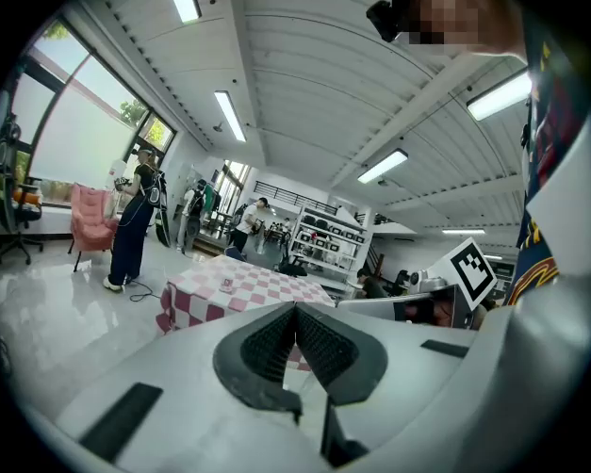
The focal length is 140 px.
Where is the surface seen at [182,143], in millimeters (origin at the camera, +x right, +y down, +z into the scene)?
(-2739, -2246, 2521)

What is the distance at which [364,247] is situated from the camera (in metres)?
4.01

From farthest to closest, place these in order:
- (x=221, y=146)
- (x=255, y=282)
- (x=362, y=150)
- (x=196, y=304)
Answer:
(x=221, y=146)
(x=362, y=150)
(x=255, y=282)
(x=196, y=304)

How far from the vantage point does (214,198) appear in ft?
14.12

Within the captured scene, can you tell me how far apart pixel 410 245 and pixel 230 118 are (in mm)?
7059

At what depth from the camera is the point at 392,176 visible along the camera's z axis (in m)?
2.54

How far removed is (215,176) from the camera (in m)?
4.40

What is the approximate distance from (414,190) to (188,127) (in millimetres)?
5458

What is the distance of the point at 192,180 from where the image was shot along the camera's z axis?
295.1cm

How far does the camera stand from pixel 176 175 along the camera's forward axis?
2.43 metres

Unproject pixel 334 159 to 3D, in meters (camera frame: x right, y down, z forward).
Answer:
(0.840, -1.668, 2.809)

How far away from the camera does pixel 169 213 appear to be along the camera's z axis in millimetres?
2555

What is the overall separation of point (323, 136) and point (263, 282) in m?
2.56

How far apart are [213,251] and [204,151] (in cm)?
295.9

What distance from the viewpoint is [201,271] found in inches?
24.39

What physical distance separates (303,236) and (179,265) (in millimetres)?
2757

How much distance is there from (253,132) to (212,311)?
328.1 centimetres

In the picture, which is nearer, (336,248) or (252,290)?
(252,290)

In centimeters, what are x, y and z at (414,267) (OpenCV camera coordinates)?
(468.1, 122.5, 462.1)

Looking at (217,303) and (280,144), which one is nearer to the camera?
(217,303)

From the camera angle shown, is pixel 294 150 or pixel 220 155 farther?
pixel 220 155

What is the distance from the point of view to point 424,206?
2.87 meters

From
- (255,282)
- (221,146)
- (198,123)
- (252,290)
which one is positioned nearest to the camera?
(252,290)
